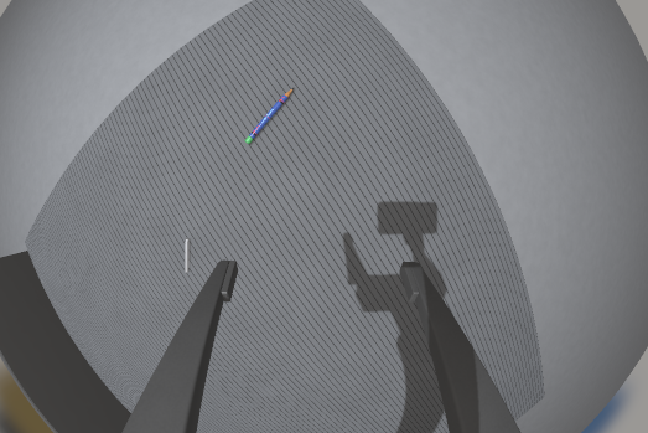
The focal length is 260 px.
Operator: distance gripper fingertips→the driver bit? No need to be exact. Say it as you would aloud.
Robot: Two hundred ninety millimetres.
Operator: How far off are the gripper fingertips from the pen? No need to be exact. Say it as you would aloud.
Robot: Two hundred fifty-seven millimetres.
Operator: quick check: the spot at column 285, row 101 left or right of the tool tip
Robot: Left.
Operator: Should the hand be moved left or right to match up with the spot at column 228, row 235?
Robot: Left.
Operator: Is the spot at column 88, row 201 positioned to the left or right of the gripper in this frame?
Robot: Left.
